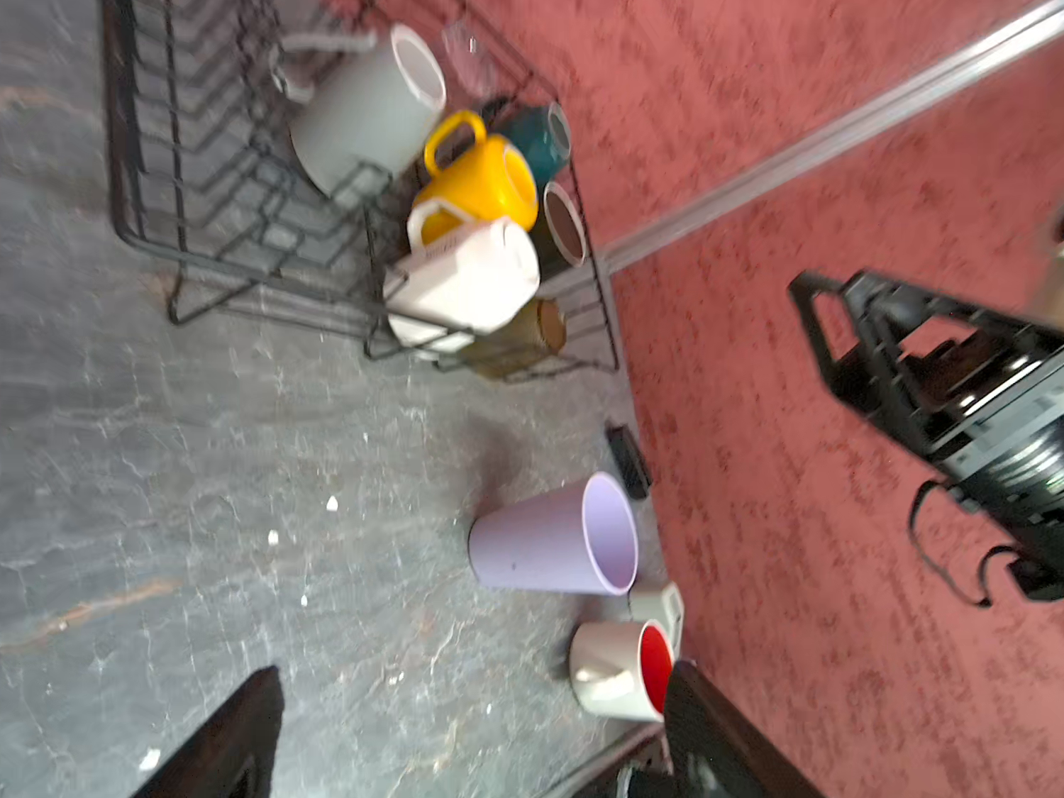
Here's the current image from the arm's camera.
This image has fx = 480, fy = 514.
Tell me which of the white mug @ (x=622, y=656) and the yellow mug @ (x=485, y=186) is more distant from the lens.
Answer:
The white mug
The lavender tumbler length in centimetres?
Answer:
14.4 centimetres
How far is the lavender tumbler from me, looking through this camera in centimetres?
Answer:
36.2 centimetres
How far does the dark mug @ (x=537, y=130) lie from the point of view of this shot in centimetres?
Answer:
47.3 centimetres
